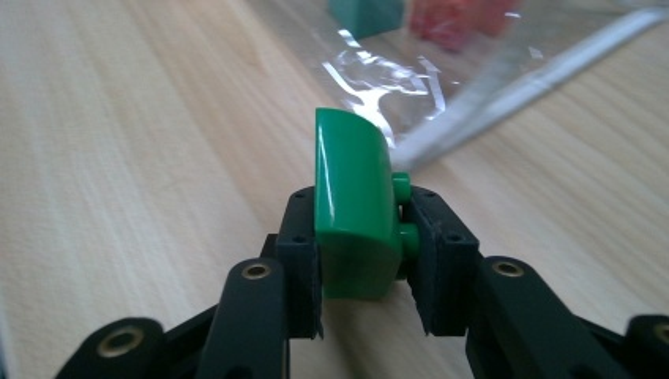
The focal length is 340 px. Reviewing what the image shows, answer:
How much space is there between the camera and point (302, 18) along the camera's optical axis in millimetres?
186

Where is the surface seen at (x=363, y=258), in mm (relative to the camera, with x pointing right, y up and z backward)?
(7, -15, -76)

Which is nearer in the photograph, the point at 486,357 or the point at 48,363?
the point at 486,357

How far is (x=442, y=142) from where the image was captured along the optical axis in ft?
0.42

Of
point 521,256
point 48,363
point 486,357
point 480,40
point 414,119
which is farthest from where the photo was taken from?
point 480,40

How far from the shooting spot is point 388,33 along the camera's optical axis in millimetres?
182

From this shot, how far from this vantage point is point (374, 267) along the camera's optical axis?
0.08 meters

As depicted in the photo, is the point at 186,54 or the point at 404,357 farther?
the point at 186,54

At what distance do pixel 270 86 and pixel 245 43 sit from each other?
1.33 inches

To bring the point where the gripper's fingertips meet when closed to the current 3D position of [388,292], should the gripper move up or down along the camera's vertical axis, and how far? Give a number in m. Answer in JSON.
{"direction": "down", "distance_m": 0.025}

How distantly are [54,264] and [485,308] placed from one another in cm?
13.3

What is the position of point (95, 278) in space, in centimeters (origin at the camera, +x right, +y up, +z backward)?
(-7.9, -2.9, -11.3)

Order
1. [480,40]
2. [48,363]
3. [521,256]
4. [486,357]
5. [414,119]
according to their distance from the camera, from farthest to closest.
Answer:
1. [480,40]
2. [414,119]
3. [521,256]
4. [48,363]
5. [486,357]

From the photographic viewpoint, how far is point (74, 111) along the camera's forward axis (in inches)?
5.84

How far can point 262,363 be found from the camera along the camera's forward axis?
0.05 meters

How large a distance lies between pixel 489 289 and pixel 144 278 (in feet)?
0.35

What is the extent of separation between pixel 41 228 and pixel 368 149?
0.12 m

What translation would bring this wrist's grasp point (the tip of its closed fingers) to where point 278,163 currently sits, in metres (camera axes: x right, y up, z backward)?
(-0.031, 0.019, -0.026)

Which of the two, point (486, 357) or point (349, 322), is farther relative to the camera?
point (349, 322)

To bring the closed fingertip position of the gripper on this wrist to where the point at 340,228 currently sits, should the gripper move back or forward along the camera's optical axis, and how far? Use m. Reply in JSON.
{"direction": "back", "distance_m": 0.042}

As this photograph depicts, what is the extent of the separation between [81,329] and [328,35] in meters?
0.16

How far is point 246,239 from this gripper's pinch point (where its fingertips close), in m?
0.04

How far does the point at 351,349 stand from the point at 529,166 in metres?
0.10

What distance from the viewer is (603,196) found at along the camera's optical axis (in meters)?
0.14

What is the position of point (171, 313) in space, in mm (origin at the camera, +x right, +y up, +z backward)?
(-52, -39, -108)

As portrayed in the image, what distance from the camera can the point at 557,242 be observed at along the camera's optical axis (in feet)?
0.41

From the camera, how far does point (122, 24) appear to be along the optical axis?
0.589ft
